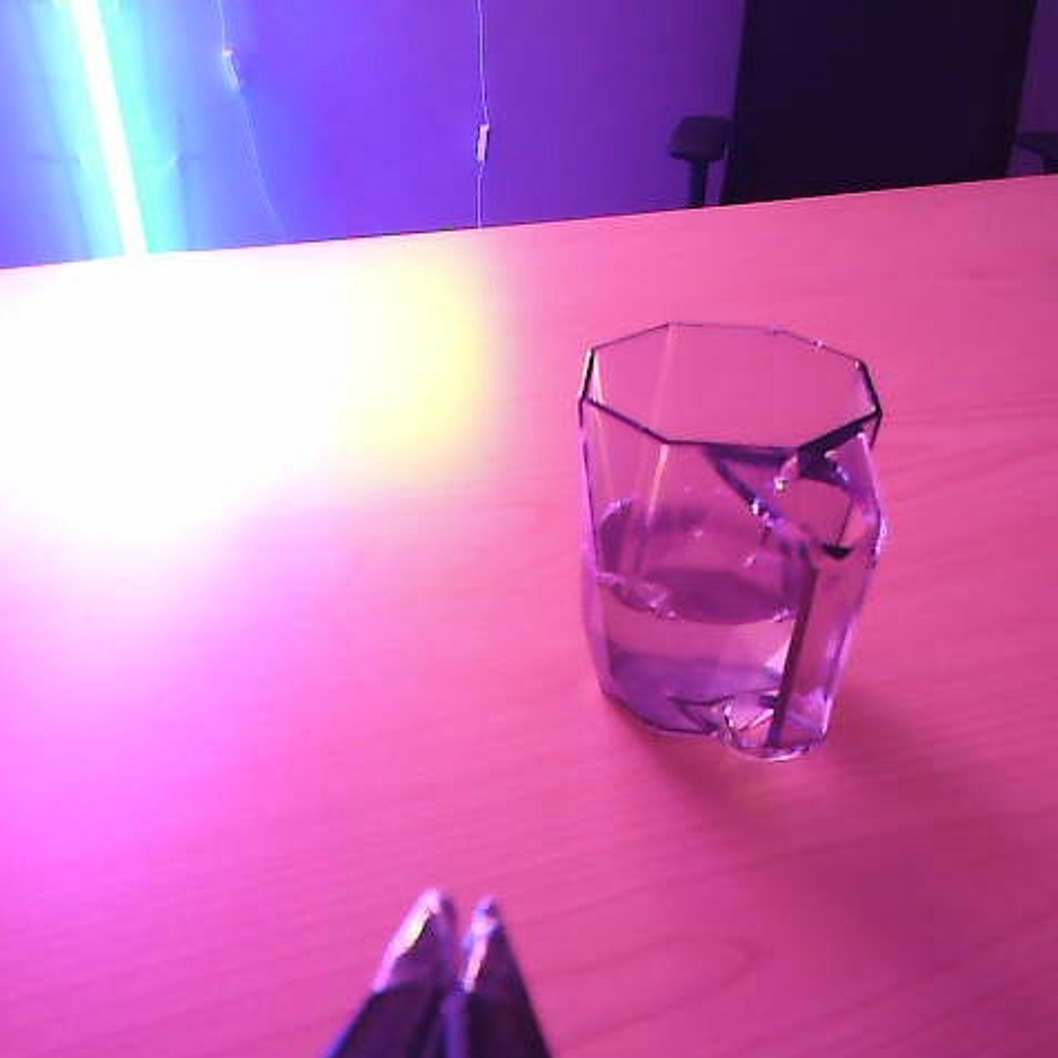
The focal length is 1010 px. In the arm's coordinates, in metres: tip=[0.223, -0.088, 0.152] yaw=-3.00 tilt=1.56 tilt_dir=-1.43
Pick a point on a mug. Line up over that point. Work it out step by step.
Mug: pixel (732, 536)
Going straight down, the gripper lands: below the image
Offset right in the image ≈ 0.048 m
Offset up in the image ≈ 0.147 m
Image right, in the arm's axes = (cos(yaw), sin(yaw)) = (cos(-3.00), sin(-3.00)) = (-0.990, -0.141)
Image up, in the arm's axes = (-sin(yaw), cos(yaw)) = (0.141, -0.990)
Move = offset right · image right + offset up · image up = 0.048 · (-0.990, -0.141) + 0.147 · (0.141, -0.990) = (-0.027, -0.152) m
New position = tip + move = (0.223, -0.088) + (-0.027, -0.152) = (0.196, -0.240) m
Distance to move = √((-0.027)² + (-0.152)²) = 0.154 m
Already lined up (within 0.02 m)? 0.154 ≥ 0.02, so no
